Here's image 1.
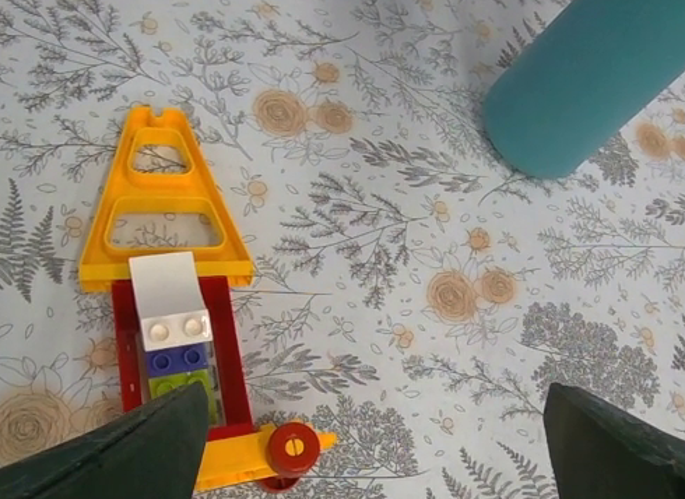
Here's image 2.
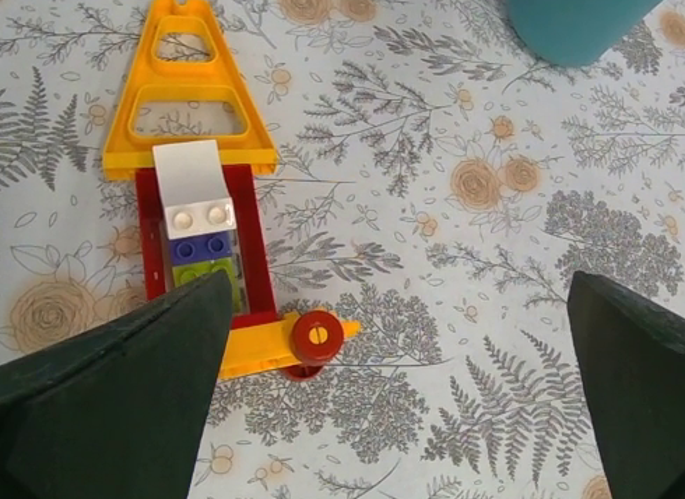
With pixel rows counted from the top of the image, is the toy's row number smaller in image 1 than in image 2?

no

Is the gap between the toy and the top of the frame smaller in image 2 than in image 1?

yes

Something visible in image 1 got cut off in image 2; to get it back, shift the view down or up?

up

